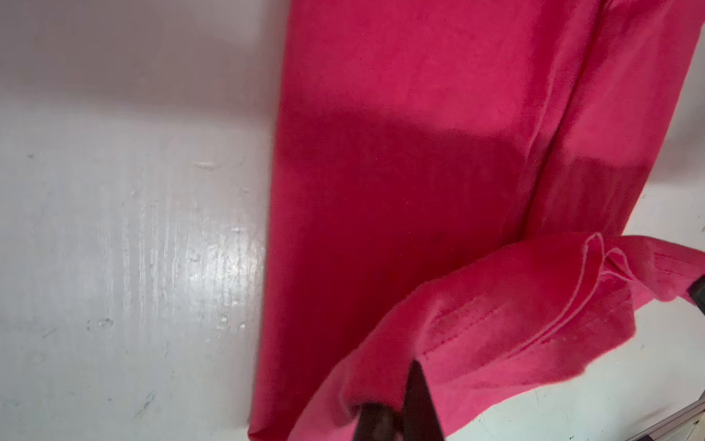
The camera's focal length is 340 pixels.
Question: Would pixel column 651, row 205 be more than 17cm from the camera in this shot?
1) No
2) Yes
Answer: 2)

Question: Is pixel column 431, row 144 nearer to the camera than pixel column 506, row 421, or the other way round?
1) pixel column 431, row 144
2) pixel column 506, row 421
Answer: 1)

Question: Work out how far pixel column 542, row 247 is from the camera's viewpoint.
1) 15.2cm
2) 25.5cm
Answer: 1)

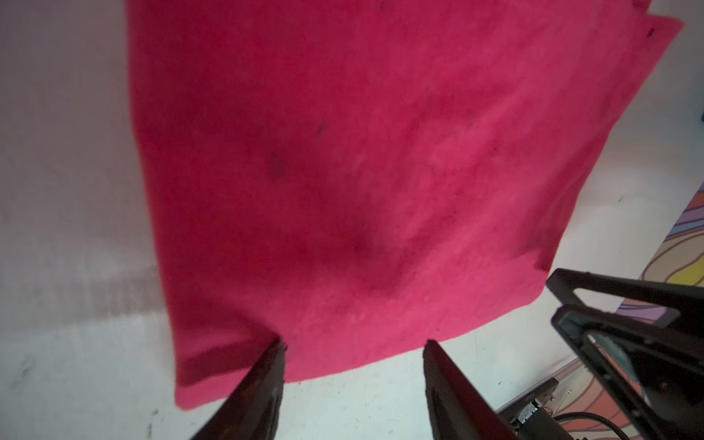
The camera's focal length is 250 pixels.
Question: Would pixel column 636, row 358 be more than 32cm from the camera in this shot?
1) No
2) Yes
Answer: 1)

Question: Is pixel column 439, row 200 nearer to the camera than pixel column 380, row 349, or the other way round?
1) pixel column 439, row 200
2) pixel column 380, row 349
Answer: 1)

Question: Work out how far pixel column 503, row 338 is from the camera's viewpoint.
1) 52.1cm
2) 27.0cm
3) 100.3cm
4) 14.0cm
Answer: 2)

